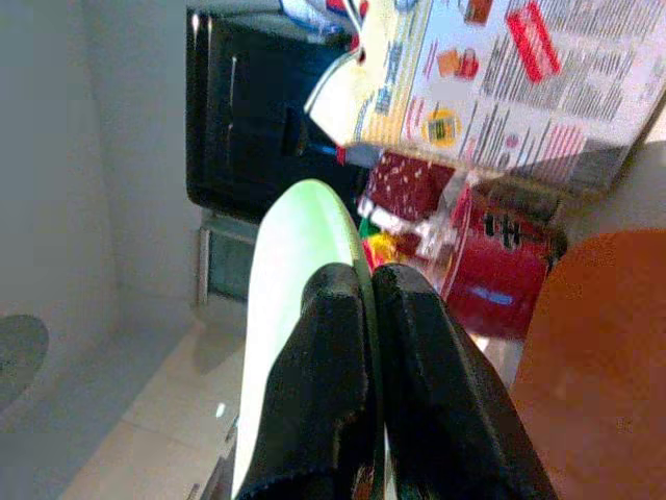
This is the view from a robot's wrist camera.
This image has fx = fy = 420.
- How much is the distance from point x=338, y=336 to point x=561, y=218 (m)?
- 0.317 metres
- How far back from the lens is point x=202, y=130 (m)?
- 0.611 metres
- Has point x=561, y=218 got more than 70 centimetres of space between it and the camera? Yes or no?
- No
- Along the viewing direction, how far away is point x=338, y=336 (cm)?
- 6.5 centimetres
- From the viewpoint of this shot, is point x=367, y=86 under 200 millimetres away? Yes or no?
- No
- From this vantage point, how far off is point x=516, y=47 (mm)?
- 239 millimetres
